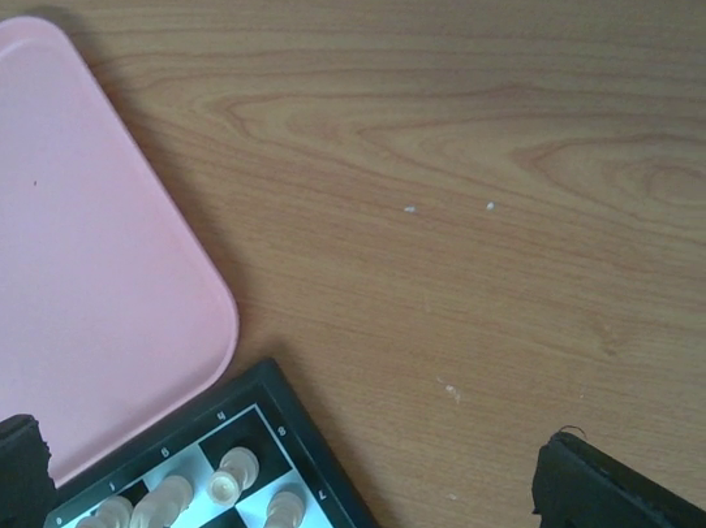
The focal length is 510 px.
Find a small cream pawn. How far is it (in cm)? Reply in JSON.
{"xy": [239, 470], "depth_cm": 20.7}
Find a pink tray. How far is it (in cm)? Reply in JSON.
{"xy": [47, 288], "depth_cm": 26.3}
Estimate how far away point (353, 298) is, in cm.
23.8
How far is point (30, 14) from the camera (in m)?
0.28
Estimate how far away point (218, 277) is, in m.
0.23
